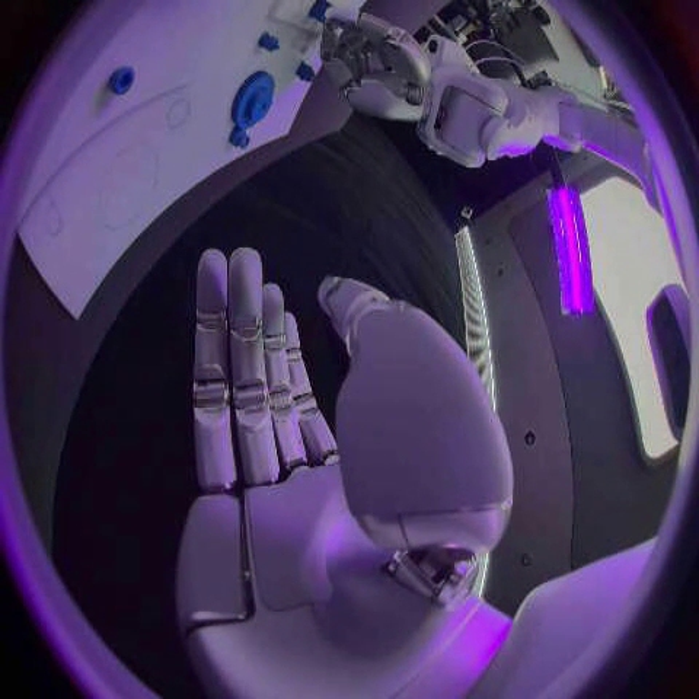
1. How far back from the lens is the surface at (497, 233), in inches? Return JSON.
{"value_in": 65.7}
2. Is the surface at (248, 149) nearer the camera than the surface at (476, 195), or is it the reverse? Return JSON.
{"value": "surface at (248, 149)"}
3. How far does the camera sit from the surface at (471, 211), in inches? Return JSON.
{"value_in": 83.4}
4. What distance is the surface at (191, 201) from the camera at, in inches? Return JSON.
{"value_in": 7.4}
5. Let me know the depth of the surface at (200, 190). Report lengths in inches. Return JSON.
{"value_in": 7.5}
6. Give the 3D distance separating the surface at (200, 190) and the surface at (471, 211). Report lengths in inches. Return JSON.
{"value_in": 120.3}
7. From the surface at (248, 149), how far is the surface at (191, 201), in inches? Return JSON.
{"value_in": 4.2}
